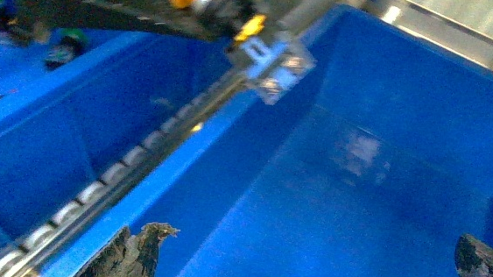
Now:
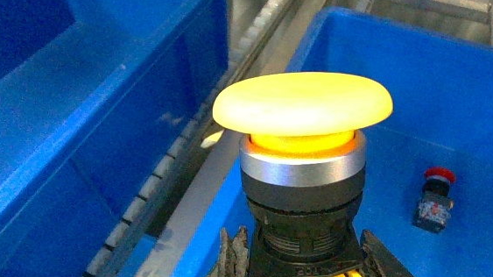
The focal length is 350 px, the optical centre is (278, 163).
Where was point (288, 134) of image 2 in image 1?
moved
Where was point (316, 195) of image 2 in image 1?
moved
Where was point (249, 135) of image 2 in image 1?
moved
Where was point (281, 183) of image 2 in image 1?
moved
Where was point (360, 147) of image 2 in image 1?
moved
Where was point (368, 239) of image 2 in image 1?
on the gripper
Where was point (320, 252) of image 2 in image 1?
moved
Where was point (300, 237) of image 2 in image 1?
moved
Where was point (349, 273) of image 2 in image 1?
moved
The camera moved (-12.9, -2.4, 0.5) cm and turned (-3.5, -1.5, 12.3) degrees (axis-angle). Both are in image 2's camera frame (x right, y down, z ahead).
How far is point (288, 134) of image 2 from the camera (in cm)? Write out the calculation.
In image 1: it moved, so can't triangulate
Depth by eye ~ 7.0 cm
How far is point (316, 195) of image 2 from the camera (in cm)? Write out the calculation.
In image 1: it moved, so can't triangulate
Depth by eye ~ 7.5 cm
